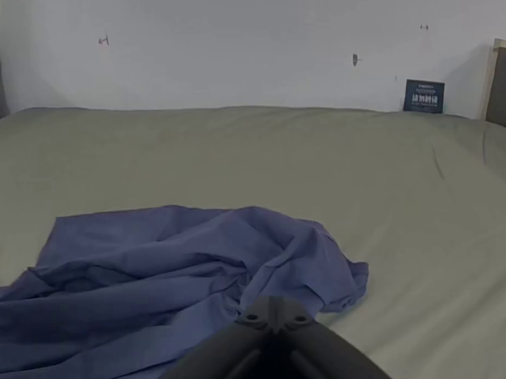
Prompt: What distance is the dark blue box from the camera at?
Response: 116 cm

